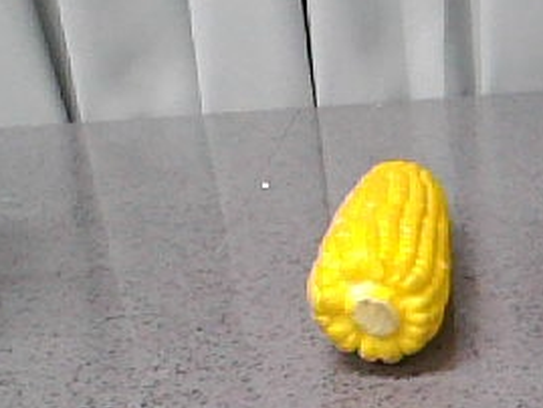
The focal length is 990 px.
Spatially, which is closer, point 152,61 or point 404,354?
point 404,354

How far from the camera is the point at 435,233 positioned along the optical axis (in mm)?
386

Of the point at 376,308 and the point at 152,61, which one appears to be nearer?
the point at 376,308

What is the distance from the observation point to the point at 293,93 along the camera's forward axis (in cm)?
79.1

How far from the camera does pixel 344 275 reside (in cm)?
34.6

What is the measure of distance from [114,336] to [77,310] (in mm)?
38

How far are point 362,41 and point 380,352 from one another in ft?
1.51

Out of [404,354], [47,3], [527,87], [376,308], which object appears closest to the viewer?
[376,308]

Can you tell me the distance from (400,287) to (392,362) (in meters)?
0.03

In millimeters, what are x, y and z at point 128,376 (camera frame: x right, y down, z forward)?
(-54, 66, 381)

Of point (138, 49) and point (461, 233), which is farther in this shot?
point (138, 49)

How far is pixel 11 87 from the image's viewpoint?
0.82 meters

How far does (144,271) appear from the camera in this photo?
48.5cm

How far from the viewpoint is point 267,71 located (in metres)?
0.79

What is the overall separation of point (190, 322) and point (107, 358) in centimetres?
4.0

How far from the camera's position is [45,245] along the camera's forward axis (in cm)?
53.9

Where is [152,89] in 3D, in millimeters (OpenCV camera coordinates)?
(-94, -90, 812)

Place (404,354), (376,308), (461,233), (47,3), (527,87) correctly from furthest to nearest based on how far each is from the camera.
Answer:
(47,3), (527,87), (461,233), (404,354), (376,308)

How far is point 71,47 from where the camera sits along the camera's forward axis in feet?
2.63

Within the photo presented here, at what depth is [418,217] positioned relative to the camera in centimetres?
38.9

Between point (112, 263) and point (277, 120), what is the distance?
286mm

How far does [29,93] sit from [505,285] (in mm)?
511

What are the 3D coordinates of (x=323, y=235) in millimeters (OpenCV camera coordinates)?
(27, 16, 505)
